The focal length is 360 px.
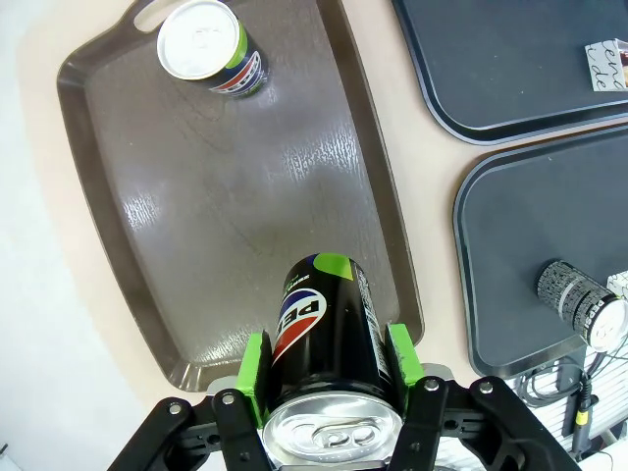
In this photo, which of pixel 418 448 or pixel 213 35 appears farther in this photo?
pixel 213 35

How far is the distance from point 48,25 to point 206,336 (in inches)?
16.38

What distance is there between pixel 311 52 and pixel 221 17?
0.127m

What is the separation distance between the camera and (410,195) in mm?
321

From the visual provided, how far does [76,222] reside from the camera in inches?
13.49

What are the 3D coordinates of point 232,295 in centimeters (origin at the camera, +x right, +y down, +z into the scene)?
(-8.3, 5.6, 35.3)

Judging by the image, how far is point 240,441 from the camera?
8.7 centimetres

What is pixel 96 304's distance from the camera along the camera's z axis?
375 millimetres

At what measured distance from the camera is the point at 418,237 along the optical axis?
0.332m

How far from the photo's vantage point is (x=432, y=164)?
311mm

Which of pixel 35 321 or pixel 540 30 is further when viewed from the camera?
pixel 35 321

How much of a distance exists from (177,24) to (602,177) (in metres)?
0.429

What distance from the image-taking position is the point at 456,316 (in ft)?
1.167

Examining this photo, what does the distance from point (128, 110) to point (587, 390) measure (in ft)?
2.983

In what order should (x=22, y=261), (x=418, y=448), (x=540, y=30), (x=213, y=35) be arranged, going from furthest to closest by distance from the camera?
(x=22, y=261) → (x=540, y=30) → (x=213, y=35) → (x=418, y=448)

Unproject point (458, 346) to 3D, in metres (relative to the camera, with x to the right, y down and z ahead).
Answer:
(0.163, 0.120, 0.367)

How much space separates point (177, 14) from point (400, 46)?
0.644 ft

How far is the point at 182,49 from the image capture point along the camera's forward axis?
177 millimetres

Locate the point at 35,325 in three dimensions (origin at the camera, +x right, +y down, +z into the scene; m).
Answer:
(-0.409, 0.125, 0.399)

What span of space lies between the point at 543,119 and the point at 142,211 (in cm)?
41.3

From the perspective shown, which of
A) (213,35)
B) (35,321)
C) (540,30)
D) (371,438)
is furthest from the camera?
(35,321)

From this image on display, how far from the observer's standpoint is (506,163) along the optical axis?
30.5cm

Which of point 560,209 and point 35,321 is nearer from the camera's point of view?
point 560,209
